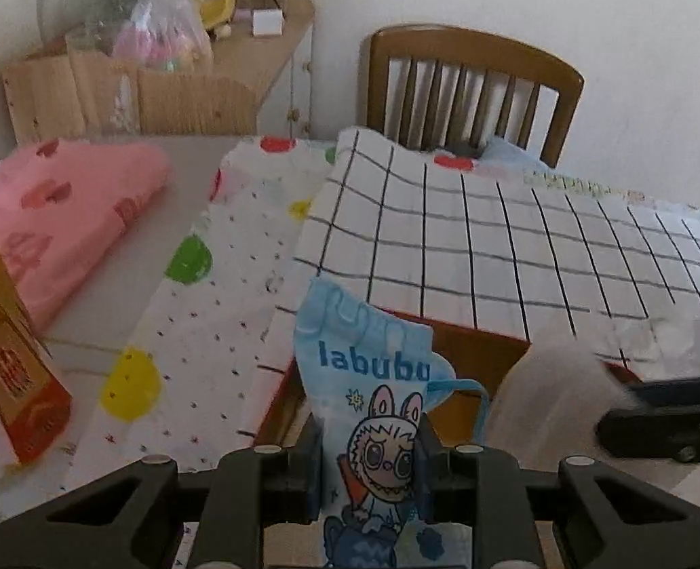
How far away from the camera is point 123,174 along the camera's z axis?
1.347 ft

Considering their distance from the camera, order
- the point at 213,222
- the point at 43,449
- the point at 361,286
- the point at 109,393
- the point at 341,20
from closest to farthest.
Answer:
the point at 43,449 → the point at 109,393 → the point at 361,286 → the point at 213,222 → the point at 341,20

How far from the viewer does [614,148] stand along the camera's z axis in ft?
3.740

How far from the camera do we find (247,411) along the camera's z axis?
281 millimetres

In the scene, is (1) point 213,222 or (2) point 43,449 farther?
(1) point 213,222

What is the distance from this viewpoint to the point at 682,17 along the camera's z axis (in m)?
0.890

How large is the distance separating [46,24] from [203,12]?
319 mm

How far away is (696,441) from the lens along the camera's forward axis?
0.376 ft

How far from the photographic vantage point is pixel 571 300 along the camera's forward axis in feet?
1.217

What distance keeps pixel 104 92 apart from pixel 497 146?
78.5cm

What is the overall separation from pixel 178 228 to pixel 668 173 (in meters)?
1.286

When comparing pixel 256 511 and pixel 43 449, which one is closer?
pixel 256 511

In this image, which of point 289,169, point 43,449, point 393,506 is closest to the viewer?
point 393,506

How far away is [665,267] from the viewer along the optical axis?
41.7 centimetres

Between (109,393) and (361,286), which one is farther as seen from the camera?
(361,286)

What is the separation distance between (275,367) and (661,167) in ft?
4.187

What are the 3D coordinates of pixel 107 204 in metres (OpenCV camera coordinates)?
(-0.200, -0.067, 0.384)

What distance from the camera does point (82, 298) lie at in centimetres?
33.7

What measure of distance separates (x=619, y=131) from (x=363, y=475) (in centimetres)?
126.8

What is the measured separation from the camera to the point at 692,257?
1.427ft

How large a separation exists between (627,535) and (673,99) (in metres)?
1.336

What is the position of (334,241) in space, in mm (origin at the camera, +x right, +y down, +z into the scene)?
(-12, -33, 390)

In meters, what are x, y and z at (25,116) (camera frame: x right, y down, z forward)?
(-0.412, -0.215, 0.525)
